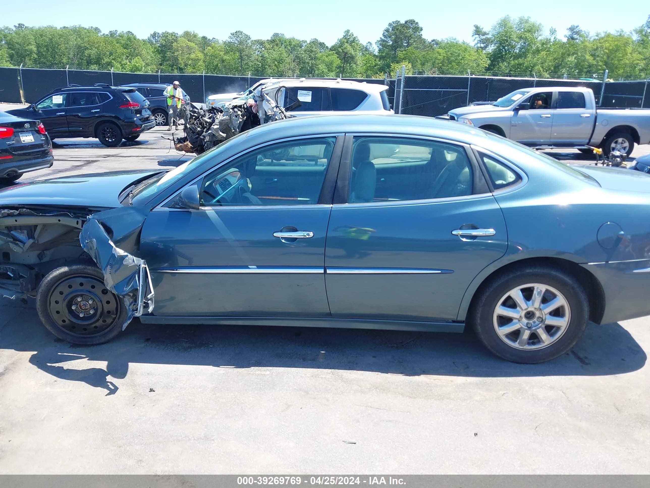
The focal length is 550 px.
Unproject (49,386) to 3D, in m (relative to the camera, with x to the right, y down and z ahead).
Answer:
(-1.86, 0.96, 3.69)

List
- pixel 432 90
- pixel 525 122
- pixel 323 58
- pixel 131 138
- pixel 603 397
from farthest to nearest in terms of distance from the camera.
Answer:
pixel 323 58 > pixel 432 90 > pixel 131 138 > pixel 525 122 > pixel 603 397

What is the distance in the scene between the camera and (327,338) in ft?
14.1

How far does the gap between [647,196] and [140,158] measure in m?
12.6

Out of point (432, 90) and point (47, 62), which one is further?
point (47, 62)

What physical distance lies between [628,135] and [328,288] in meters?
13.2

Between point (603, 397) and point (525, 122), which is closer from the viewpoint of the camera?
point (603, 397)

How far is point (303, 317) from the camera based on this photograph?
3916 millimetres

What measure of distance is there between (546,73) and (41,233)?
185 ft

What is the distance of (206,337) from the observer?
4.35 m

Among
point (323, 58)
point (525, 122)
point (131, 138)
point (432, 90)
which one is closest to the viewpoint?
point (525, 122)

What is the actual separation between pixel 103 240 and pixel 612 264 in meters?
3.40

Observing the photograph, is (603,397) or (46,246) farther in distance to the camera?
(46,246)

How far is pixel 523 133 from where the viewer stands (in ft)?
46.3

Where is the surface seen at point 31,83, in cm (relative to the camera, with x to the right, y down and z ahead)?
(-1706, -932, 3189)

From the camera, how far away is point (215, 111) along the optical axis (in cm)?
1262

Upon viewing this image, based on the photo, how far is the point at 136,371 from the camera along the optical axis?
3865mm

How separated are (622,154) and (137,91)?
46.3ft

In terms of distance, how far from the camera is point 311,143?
392 cm

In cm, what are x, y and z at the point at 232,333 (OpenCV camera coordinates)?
(-74, 72, 440)

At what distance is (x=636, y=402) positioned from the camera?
3.49 meters

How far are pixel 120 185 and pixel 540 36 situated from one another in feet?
241

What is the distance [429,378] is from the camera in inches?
148
